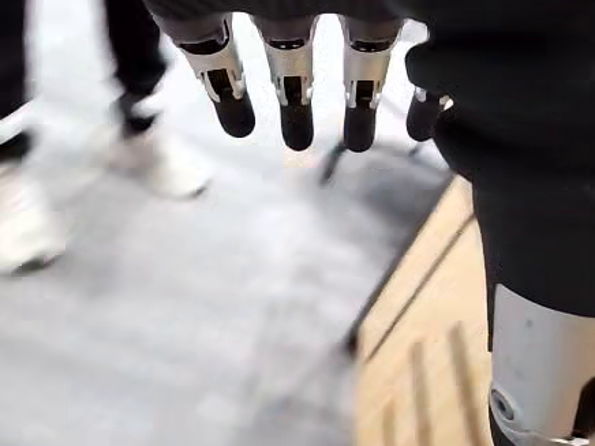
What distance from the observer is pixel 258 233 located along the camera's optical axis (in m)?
1.11

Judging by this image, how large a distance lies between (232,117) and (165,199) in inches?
39.38

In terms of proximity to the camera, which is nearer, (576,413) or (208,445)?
(576,413)

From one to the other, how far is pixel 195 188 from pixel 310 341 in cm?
56.8

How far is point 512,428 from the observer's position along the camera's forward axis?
4.99 inches

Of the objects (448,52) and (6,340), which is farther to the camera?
(6,340)

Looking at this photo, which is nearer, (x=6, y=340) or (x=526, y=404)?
(x=526, y=404)

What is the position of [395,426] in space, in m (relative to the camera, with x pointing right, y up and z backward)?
(0.149, -0.310, -0.601)

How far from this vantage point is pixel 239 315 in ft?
2.87

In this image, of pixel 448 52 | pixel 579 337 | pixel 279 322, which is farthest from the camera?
pixel 279 322

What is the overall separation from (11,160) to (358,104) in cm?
90.9

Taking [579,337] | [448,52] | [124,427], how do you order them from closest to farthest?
[448,52]
[579,337]
[124,427]

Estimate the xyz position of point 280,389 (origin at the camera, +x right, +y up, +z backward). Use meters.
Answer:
(-0.031, -0.312, -0.761)

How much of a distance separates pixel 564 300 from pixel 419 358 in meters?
0.56

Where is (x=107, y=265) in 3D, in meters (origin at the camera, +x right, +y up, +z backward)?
(-0.386, -0.089, -0.888)

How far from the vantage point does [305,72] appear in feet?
0.49

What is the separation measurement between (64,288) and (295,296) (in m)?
0.46

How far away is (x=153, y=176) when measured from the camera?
45.64 inches

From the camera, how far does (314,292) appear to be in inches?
39.12

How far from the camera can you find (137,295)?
846mm

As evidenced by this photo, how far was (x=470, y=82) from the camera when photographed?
63mm

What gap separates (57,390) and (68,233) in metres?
0.37

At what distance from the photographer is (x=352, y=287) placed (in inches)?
41.16
